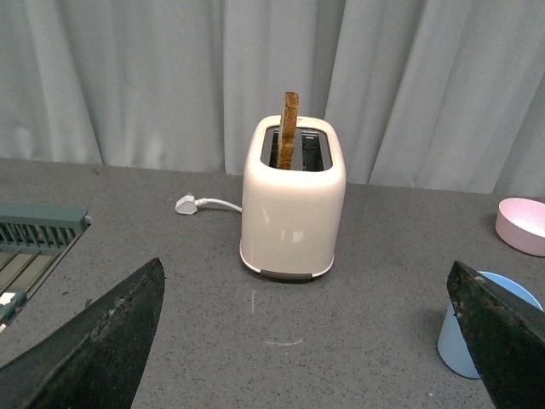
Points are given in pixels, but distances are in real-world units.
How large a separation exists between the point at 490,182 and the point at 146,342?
0.789m

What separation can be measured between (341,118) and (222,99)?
0.234m

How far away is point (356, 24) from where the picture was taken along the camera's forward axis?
549mm

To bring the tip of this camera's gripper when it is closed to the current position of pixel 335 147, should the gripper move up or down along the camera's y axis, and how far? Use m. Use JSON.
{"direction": "up", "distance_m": 0.104}

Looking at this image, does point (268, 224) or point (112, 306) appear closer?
point (112, 306)

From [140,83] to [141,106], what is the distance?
0.150ft

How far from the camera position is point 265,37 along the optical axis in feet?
1.913

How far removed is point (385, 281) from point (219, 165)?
1.391ft

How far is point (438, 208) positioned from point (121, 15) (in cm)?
68.5

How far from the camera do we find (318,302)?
0.453 metres

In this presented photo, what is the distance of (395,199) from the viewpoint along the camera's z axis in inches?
26.89

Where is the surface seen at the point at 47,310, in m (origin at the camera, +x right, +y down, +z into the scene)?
(-0.282, 0.127, 0.422)

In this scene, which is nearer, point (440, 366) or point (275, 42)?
point (440, 366)

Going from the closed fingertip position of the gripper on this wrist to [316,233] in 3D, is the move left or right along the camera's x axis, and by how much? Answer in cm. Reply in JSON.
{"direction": "right", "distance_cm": 4.6}

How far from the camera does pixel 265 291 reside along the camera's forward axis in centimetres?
46.4

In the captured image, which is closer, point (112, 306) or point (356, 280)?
point (112, 306)

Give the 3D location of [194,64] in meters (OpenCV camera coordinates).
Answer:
(-0.142, -0.266, 0.621)

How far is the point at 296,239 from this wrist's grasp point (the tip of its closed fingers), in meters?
0.332

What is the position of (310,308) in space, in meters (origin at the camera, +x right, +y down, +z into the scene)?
(0.050, 0.129, 0.444)

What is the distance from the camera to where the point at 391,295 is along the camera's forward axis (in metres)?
0.470

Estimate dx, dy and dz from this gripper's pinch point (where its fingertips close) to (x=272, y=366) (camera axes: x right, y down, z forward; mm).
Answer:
(-9, 155, 273)

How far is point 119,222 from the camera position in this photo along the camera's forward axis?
580mm

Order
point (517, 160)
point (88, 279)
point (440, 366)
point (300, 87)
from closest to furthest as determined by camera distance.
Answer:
1. point (440, 366)
2. point (88, 279)
3. point (300, 87)
4. point (517, 160)

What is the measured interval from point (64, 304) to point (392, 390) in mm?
406

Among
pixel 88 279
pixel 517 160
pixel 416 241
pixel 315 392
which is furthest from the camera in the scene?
pixel 517 160

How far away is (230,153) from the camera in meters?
0.713

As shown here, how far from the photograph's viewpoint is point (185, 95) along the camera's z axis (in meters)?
0.654
